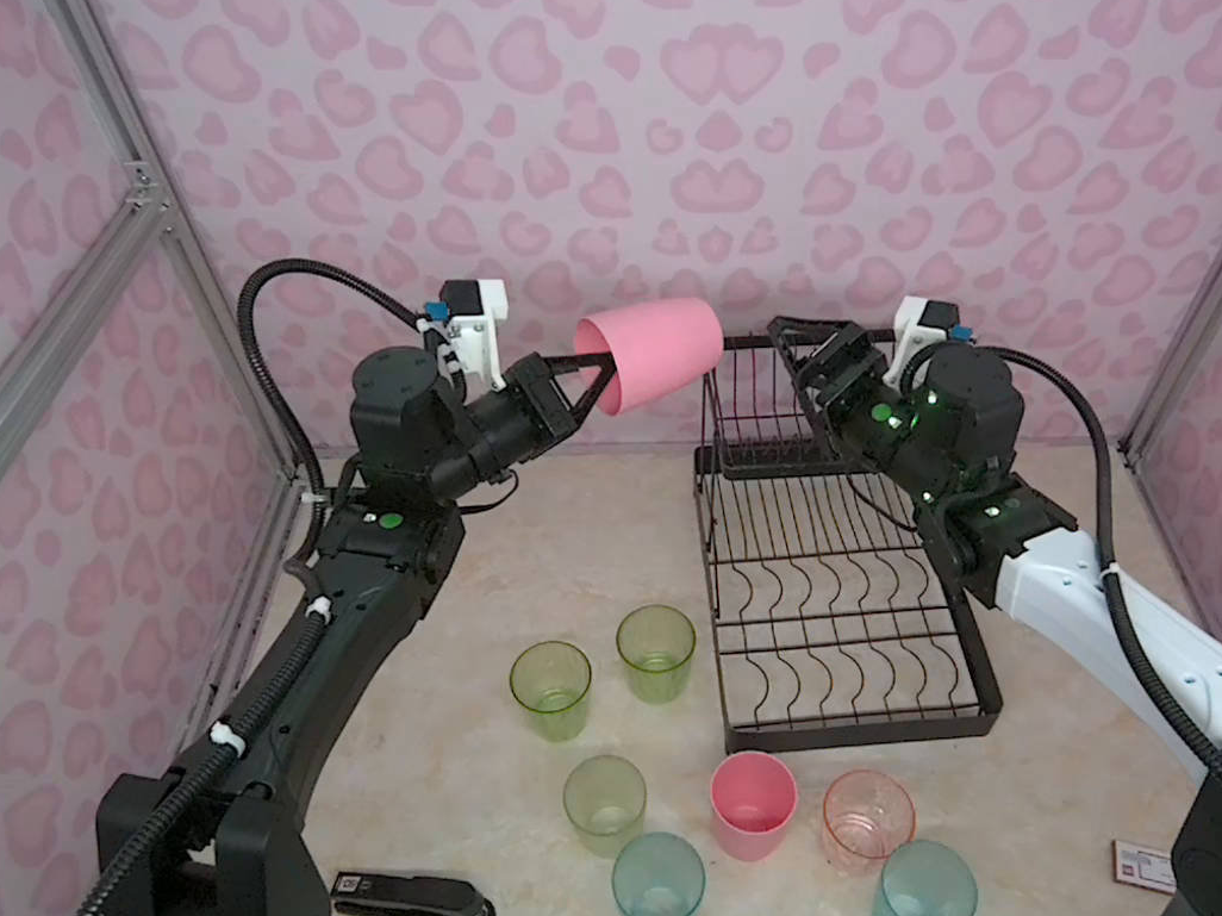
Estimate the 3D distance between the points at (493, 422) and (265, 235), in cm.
53.5
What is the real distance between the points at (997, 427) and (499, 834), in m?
0.62
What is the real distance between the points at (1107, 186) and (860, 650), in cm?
58.0
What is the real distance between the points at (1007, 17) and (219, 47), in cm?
75.9
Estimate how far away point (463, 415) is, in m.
0.67
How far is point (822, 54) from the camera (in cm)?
88.1
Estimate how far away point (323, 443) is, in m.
1.25
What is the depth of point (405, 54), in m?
0.88
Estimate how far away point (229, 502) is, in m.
1.14
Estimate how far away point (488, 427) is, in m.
0.67
